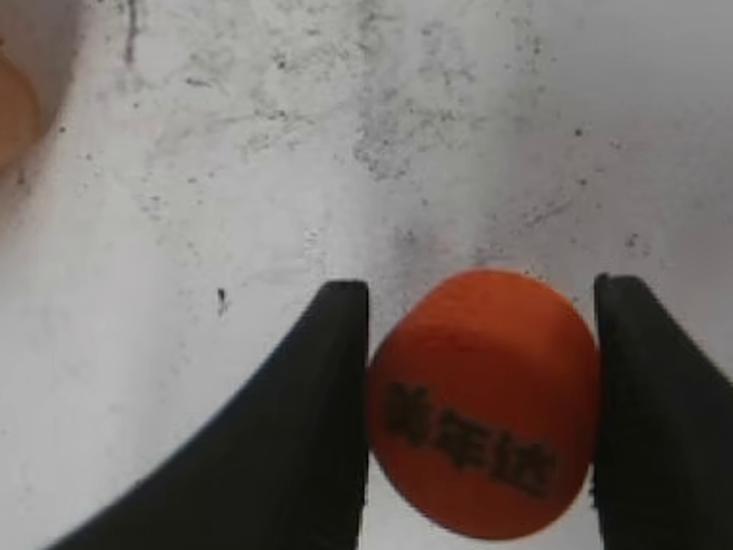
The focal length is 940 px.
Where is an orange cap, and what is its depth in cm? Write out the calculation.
Position in the image: (485, 402)
Edge pixels: (483, 271), (483, 539)
Size in the image = 539 − 271 = 268 px
Actual size ≈ 3.0 cm
Distance = focal length × actual size / size in the image = 940 × 3.0 / 268 = 10.5 cm
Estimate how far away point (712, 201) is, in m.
0.156
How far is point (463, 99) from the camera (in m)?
0.159
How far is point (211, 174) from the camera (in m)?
0.160
